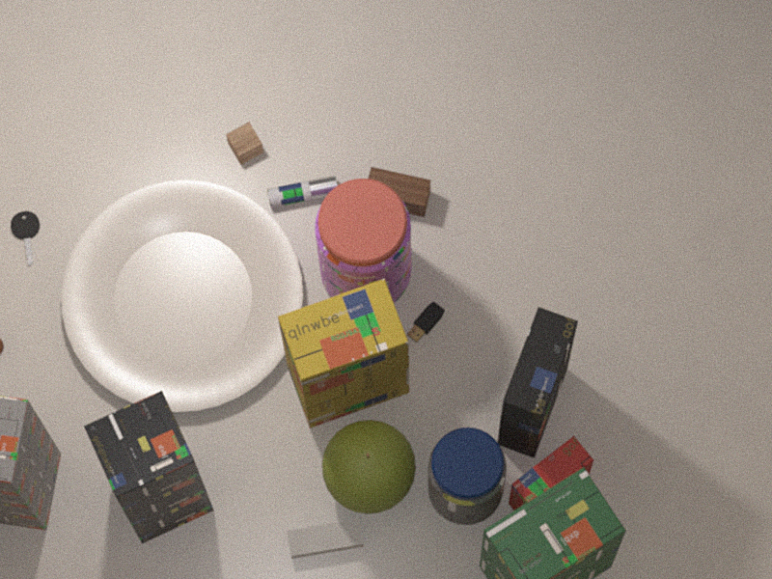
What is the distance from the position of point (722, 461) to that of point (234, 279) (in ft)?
1.562

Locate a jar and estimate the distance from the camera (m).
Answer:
(466,476), 2.128 m

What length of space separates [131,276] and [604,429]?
0.458 metres

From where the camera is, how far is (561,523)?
6.747ft

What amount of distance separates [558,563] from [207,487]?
0.363 metres

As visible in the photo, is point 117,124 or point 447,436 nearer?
point 447,436

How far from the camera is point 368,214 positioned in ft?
7.074

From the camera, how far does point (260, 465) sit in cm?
224.7

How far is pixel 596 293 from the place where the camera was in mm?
2290

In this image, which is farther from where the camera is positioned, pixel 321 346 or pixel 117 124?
pixel 117 124

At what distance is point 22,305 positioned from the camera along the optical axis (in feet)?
7.526

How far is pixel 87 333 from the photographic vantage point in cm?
227.2

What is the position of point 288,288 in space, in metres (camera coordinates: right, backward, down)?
(-0.090, -2.282, -0.001)

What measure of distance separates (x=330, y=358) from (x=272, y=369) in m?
0.173

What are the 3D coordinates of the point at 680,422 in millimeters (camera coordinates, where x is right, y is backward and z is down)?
(268, -2254, 120)

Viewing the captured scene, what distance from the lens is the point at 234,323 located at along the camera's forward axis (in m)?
2.282

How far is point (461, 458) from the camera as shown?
2.133m
